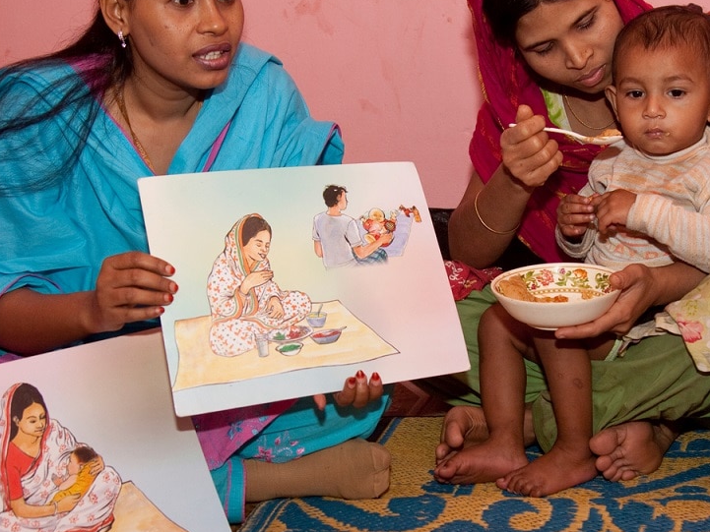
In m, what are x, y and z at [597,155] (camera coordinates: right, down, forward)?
(0.53, -0.24, 2.41)

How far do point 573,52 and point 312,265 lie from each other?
66 cm

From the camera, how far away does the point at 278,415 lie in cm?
222

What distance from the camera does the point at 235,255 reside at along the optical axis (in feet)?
6.80

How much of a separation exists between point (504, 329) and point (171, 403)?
2.27 feet

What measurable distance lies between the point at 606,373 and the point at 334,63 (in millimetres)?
1484

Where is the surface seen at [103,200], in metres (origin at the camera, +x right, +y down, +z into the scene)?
(-0.49, -0.13, 2.28)

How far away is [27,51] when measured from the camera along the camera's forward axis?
367 centimetres

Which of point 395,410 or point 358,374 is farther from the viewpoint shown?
point 395,410

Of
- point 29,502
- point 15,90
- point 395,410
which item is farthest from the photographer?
point 395,410

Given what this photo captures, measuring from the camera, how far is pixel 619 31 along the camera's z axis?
223cm

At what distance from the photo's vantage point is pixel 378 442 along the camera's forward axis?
2.56m

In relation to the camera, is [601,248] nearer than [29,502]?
No

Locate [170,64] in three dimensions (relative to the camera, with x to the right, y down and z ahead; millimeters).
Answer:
(-350, -387, 2204)

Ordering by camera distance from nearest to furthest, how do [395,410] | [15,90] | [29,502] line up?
1. [29,502]
2. [15,90]
3. [395,410]

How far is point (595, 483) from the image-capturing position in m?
2.24

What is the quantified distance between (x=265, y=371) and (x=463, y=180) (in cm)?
157

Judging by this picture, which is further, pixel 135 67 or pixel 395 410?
pixel 395 410

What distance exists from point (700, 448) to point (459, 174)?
4.23 ft

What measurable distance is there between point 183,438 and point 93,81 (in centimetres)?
77

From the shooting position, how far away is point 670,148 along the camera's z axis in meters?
2.15

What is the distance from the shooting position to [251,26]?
11.2ft

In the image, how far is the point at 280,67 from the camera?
2.46 m
